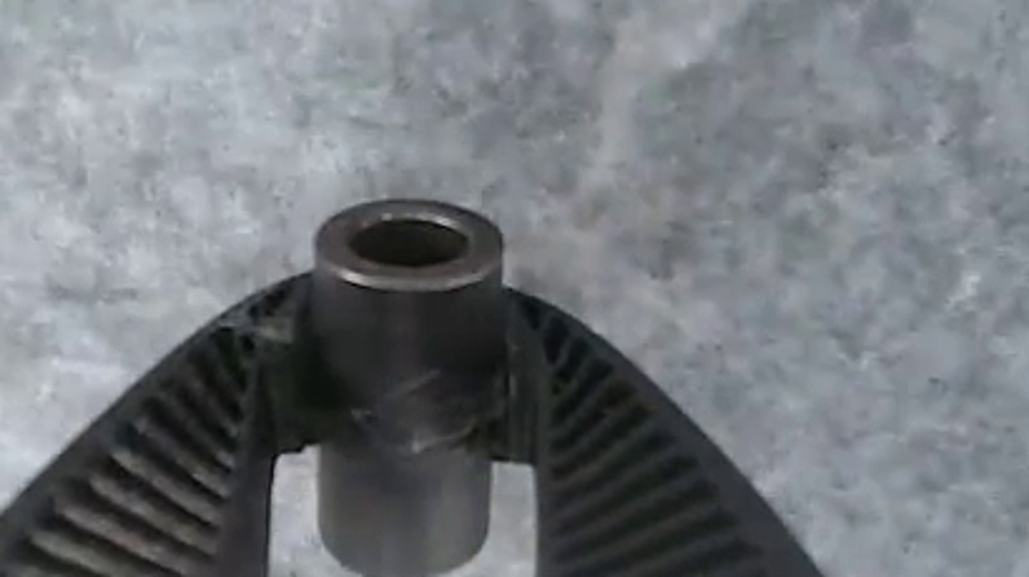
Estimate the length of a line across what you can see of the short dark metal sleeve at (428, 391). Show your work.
Actual size ~ 1.7 cm
Edges: (330, 391), (498, 391)
Apparent size = 498 - 330 = 168 px
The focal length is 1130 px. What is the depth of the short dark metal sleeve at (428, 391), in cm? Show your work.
Distance = focal length * actual size / apparent size = 1130 * 1.7 / 168 = 11.4 cm
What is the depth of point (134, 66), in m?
0.136
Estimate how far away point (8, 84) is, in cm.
13.7
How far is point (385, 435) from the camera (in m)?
0.112
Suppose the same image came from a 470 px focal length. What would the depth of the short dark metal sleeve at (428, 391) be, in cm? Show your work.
Distance = focal length * actual size / apparent size = 470 * 1.7 / 168 = 4.8 cm
